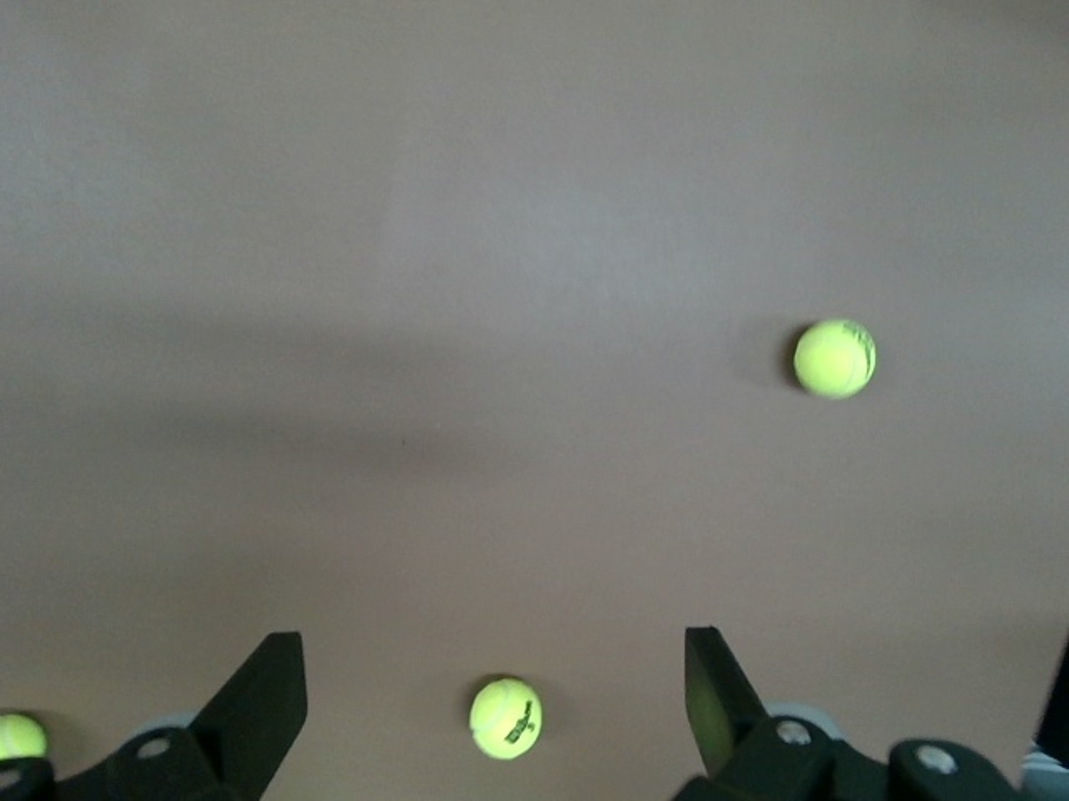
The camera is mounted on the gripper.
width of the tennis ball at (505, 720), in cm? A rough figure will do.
around 7 cm

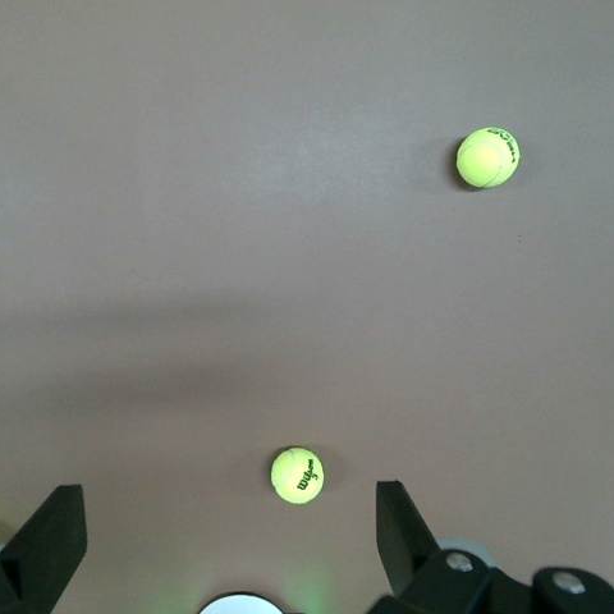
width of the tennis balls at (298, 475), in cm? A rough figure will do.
around 7 cm

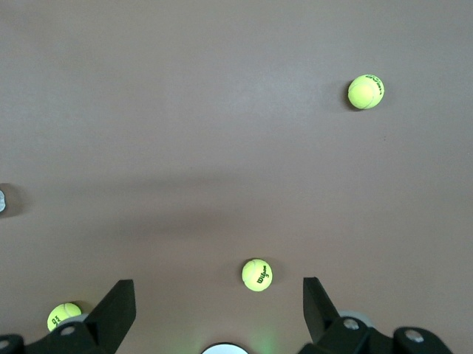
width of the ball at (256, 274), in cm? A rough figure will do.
around 7 cm

